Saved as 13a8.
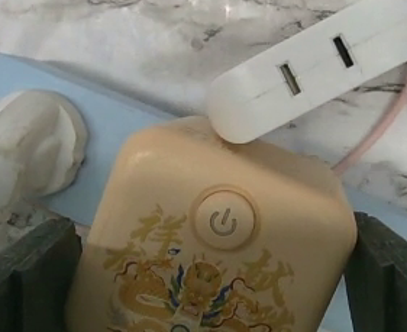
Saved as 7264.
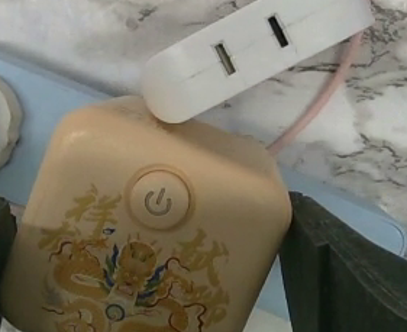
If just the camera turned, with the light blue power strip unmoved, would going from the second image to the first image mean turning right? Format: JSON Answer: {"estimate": "no"}
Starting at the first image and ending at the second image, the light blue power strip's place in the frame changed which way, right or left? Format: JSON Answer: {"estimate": "left"}
